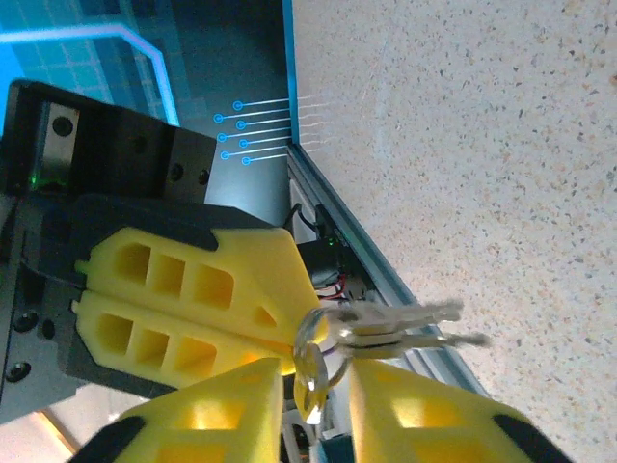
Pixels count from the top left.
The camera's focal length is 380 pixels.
tool-frame planar end effector move to the key located at (x=310, y=374) (mm; count right and down as positive): -1, -6
